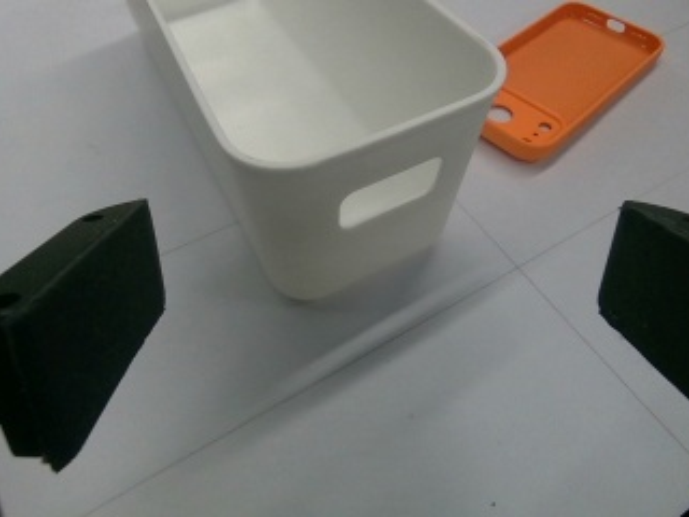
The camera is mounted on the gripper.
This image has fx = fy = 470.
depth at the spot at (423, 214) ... 0.189 m
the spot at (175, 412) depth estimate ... 0.185 m
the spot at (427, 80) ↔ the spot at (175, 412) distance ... 0.170 m
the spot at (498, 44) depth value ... 0.315 m
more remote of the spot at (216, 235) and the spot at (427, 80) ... the spot at (216, 235)
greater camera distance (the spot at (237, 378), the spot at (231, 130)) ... the spot at (231, 130)
